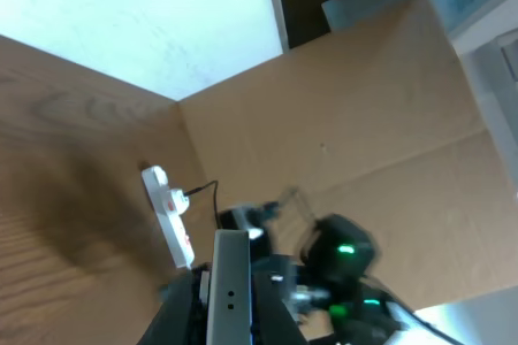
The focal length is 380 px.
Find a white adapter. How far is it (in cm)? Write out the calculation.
Pixel: (170, 201)
Opposite edges: (156, 166), (193, 260)
Size in pixels = √((193 - 156)² + (260 - 166)²) = 101 px
True size ≈ 20.3 cm
Depth = focal length · true size / size in pixels = 380 · 20.3 / 101 = 76.4 cm
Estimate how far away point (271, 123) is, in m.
1.095
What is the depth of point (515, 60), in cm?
264.6
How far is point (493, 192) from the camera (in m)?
0.942
